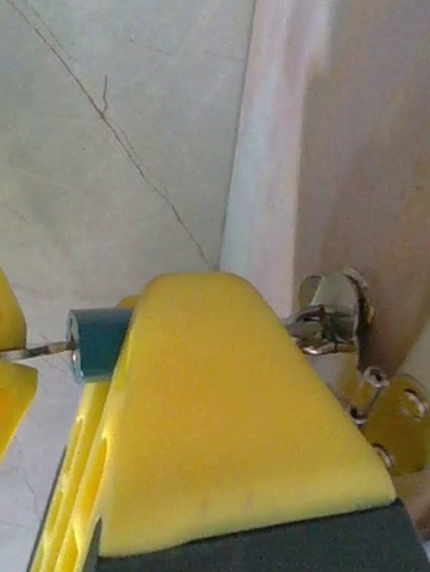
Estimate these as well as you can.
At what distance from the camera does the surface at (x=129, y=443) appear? 6.1 centimetres
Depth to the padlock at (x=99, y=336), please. 7.9 centimetres
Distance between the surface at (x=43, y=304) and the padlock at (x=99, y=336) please 7.4 centimetres
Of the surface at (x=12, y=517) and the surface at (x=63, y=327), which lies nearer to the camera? The surface at (x=63, y=327)
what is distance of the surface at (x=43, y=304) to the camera 14.7 centimetres
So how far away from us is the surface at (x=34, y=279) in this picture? 14.0 centimetres
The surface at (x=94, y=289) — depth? 15.1 centimetres
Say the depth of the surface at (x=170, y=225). 14.5 centimetres
